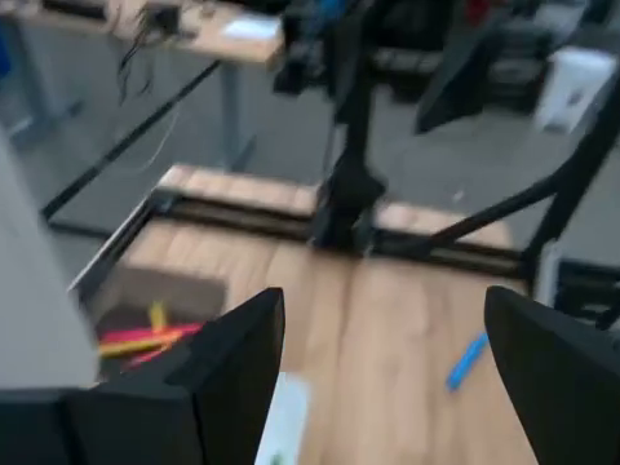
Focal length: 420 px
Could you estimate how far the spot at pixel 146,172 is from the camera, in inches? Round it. About 99 inches
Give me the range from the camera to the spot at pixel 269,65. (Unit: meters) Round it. About 1.93 meters
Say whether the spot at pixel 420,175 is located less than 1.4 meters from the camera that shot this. No
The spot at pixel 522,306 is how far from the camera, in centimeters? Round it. About 9 centimeters
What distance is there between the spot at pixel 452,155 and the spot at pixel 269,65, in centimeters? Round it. About 172 centimeters
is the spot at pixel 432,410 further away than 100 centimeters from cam No
